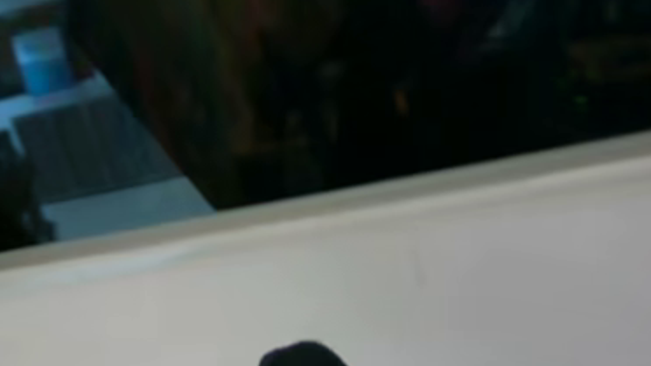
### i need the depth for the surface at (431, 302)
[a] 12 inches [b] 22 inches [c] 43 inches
[b] 22 inches

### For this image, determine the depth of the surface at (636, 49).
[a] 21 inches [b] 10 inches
[a] 21 inches

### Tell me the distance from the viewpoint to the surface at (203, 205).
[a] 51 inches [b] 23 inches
[b] 23 inches

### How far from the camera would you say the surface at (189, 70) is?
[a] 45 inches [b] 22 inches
[b] 22 inches

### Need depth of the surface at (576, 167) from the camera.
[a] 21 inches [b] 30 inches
[a] 21 inches

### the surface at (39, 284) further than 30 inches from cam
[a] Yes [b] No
[b] No

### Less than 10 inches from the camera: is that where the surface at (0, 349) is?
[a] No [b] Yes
[a] No

